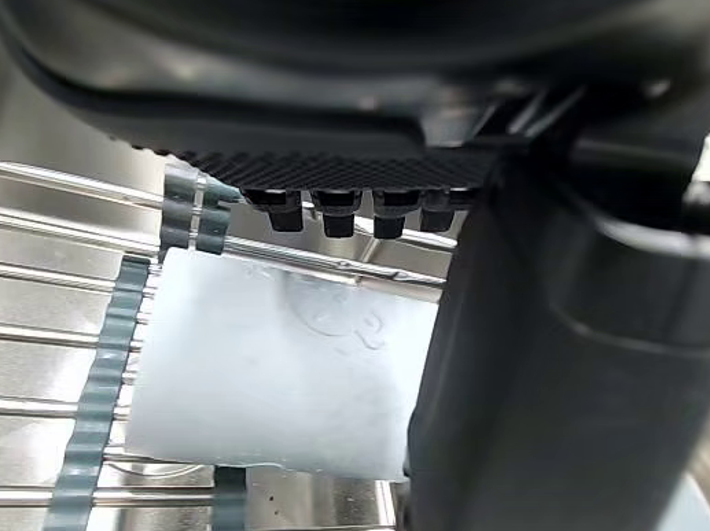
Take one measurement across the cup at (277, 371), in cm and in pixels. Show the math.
Real size: about 7.7 cm
Opposite edges: (259, 465), (297, 273)
Size in pixels = sqrt((297 - 259)^2 + (465 - 273)^2) = 196 px
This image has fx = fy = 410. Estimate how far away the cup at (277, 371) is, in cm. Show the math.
Depth = focal length * real size / size in pixels = 410 * 7.7 / 196 = 16.1 cm
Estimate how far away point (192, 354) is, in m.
0.152
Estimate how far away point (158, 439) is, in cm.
14.3
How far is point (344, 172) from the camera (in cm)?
7.0
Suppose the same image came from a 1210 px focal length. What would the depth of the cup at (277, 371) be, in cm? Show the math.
Depth = focal length * real size / size in pixels = 1210 * 7.7 / 196 = 47.5 cm
